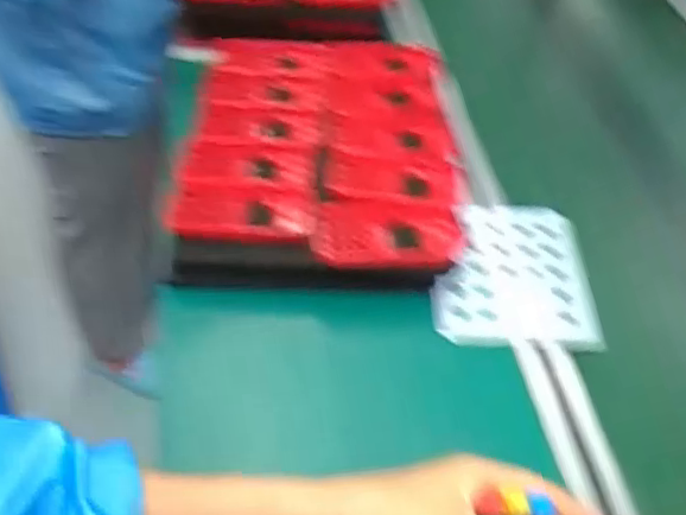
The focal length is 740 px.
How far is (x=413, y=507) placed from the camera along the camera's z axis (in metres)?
0.36

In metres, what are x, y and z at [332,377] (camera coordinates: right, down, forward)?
(-0.021, 0.247, 1.509)

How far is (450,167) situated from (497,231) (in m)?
0.08

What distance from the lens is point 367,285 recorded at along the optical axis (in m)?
0.67

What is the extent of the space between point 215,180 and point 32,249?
865 millimetres

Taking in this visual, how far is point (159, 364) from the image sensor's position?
1.46 m

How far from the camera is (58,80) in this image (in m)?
0.94

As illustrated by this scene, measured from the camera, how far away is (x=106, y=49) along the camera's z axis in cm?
94.0

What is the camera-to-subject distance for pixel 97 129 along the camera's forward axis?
1030mm

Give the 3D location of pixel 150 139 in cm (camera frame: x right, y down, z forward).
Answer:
(-27.6, -16.9, 105.4)

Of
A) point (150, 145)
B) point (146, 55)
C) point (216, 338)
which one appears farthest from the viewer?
point (216, 338)

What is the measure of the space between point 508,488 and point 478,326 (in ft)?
0.98

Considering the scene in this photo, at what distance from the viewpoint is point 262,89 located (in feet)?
2.70

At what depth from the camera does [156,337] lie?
1431 millimetres

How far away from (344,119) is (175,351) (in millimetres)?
815

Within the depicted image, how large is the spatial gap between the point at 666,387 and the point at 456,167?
53.43 inches

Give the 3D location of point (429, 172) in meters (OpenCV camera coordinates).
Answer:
(0.085, -0.083, 0.723)

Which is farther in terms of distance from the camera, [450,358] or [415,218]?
[450,358]

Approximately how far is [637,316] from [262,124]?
159.1cm

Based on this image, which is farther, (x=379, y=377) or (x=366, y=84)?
(x=379, y=377)

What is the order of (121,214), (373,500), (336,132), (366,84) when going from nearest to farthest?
(373,500) < (336,132) < (366,84) < (121,214)

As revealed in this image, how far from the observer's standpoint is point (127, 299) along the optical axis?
4.553ft
